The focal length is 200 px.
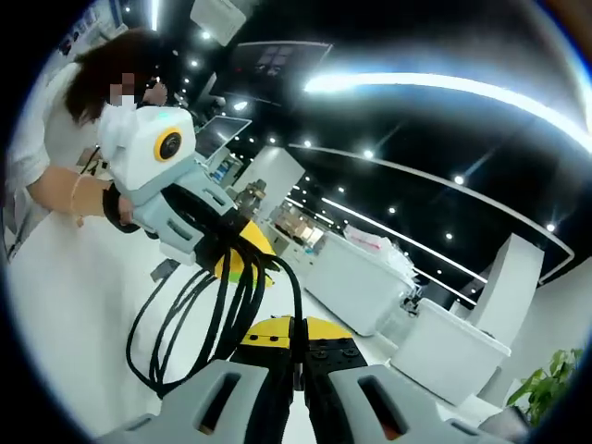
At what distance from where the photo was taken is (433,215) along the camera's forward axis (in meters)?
3.498

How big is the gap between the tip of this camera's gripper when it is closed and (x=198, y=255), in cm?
9.8

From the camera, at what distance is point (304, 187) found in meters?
5.856

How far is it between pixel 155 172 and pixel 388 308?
736 millimetres

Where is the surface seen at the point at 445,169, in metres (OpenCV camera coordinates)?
(2.121, -0.792, 2.326)

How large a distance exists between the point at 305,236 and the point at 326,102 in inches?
119.50

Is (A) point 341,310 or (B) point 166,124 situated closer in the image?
(B) point 166,124

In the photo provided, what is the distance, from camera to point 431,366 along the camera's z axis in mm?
377

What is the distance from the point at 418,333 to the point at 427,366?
0.127 meters

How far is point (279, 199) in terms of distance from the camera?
538.7 cm

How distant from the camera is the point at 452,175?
2286 mm

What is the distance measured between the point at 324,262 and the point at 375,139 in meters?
2.859

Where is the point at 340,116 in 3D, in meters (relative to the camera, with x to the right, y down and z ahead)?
(0.619, -1.834, 2.993)

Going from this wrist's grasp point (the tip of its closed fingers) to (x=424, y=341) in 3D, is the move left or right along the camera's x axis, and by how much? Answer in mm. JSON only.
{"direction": "right", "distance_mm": 354}

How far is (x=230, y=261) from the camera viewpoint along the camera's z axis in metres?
0.143

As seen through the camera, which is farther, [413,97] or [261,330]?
[413,97]

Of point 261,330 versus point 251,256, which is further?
point 251,256

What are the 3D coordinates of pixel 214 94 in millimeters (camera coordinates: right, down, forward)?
(-482, -675, 793)

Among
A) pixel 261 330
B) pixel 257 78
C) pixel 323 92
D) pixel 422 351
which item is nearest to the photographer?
pixel 261 330

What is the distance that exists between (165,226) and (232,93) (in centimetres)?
89.5

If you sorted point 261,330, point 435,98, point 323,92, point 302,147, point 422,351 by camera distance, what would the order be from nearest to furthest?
point 261,330 < point 422,351 < point 435,98 < point 323,92 < point 302,147

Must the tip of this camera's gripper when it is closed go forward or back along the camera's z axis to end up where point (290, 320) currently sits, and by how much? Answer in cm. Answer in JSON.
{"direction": "back", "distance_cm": 3.1}

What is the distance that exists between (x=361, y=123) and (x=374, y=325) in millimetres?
3068

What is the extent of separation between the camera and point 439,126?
1.815m

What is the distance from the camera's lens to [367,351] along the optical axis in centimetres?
49.9

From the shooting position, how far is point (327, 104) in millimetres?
2920

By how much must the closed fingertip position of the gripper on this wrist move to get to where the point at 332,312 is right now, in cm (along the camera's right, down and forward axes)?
(9.8, 30.5, 59.1)
